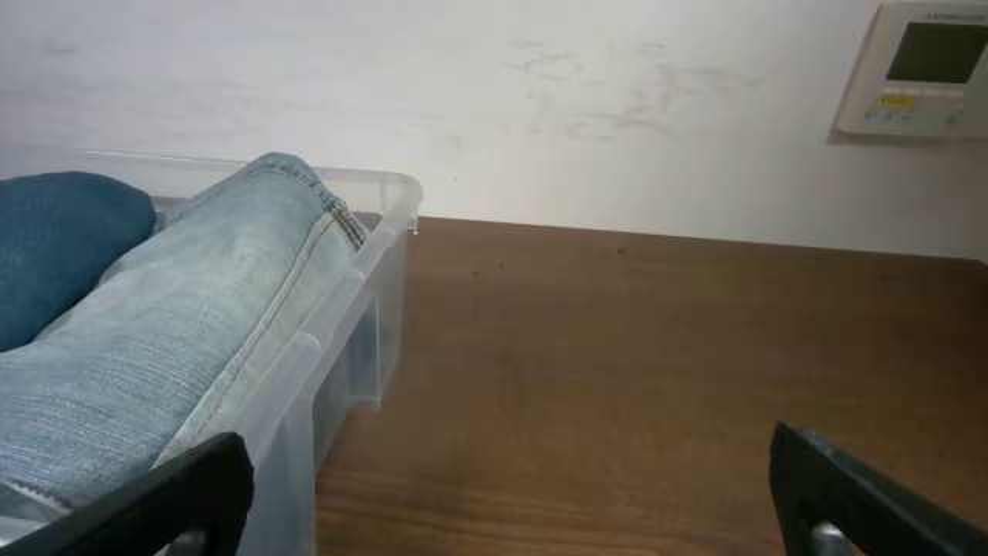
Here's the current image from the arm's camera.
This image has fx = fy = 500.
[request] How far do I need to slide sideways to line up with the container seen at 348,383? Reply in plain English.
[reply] The arm's lateral step to align the jaws with the container seen at 348,383 is 4 in to the left.
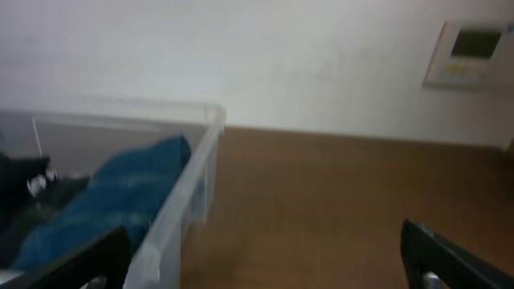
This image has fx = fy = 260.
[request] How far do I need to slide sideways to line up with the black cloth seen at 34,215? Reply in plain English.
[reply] The arm's lateral step to align the jaws with the black cloth seen at 34,215 is 9 in to the left.
